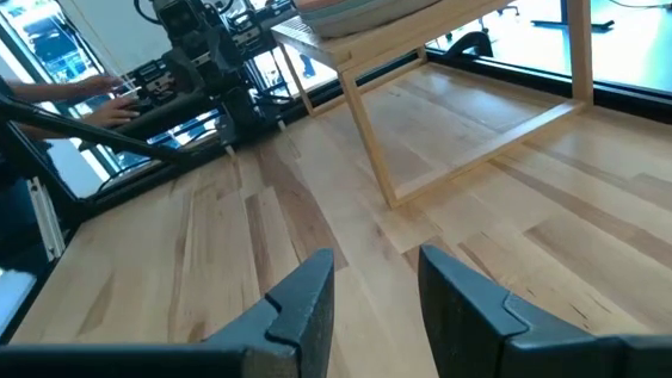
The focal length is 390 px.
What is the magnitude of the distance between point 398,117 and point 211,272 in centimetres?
34.9

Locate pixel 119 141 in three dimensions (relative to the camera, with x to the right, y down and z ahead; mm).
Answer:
(-402, -89, 721)

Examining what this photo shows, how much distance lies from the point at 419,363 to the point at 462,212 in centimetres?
15.3

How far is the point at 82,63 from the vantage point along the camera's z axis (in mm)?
3179

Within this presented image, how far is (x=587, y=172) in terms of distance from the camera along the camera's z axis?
340 mm

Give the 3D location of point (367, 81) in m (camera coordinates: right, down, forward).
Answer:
(0.062, -0.213, 0.773)

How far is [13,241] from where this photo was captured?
0.723 metres

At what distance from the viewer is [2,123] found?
0.645 m

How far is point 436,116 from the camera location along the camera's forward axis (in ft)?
1.786

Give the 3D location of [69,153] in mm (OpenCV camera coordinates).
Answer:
(-557, -75, 810)

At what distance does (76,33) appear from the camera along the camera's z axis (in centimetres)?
304.0

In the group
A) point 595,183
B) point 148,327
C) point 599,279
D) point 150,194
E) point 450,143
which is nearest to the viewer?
point 599,279

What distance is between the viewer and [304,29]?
0.498 metres

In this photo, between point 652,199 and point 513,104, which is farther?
point 513,104

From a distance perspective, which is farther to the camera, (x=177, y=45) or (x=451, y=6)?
(x=177, y=45)

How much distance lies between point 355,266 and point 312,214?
11.8 centimetres

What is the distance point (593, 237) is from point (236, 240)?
0.361 meters

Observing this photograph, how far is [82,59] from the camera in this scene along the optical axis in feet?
10.388

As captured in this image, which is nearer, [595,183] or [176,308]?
[595,183]

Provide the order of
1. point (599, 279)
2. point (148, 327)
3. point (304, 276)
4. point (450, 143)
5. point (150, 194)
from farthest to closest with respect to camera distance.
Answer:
point (150, 194) → point (450, 143) → point (148, 327) → point (599, 279) → point (304, 276)

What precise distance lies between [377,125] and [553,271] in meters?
0.367

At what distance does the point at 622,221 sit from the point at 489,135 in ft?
0.633

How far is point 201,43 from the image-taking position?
535mm
